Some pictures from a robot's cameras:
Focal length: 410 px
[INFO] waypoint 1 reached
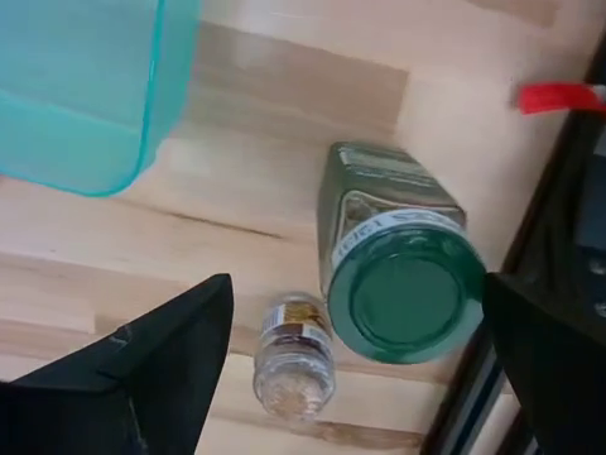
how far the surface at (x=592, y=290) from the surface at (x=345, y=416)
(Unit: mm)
182 mm

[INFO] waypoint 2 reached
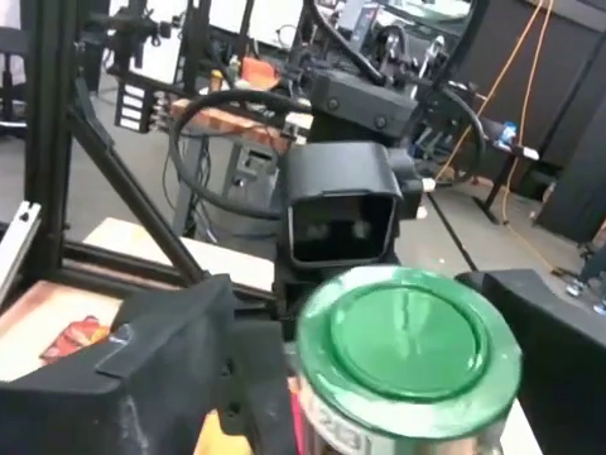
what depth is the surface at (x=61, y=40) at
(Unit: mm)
425 mm

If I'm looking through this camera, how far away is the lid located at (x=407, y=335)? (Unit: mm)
78 mm

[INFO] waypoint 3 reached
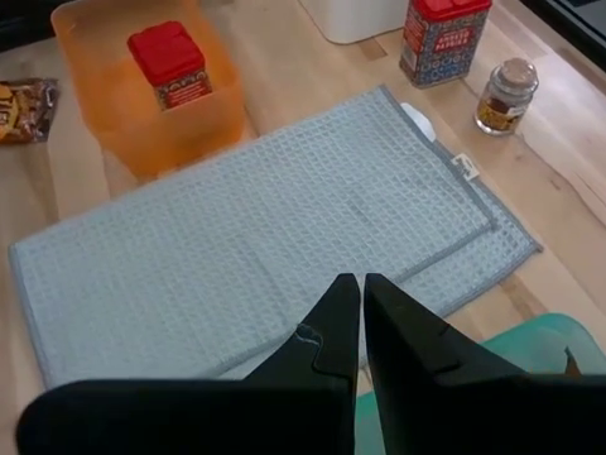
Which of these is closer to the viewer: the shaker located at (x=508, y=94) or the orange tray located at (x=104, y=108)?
the shaker

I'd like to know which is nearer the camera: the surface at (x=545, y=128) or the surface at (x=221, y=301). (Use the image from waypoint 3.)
the surface at (x=221, y=301)

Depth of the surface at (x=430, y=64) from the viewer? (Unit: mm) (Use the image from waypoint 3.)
388 mm

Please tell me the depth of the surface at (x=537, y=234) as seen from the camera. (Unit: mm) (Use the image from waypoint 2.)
4320 mm

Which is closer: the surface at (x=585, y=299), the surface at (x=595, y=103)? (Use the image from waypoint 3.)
the surface at (x=585, y=299)

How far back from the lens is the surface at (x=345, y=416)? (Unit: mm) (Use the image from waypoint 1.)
286 mm

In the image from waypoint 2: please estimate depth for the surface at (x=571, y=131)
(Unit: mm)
4264 mm

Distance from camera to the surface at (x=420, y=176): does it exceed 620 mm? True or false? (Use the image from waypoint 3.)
false

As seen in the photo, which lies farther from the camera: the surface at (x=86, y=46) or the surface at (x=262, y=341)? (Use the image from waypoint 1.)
the surface at (x=262, y=341)

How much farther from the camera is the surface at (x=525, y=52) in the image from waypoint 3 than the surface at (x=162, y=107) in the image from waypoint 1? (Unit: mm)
222 mm

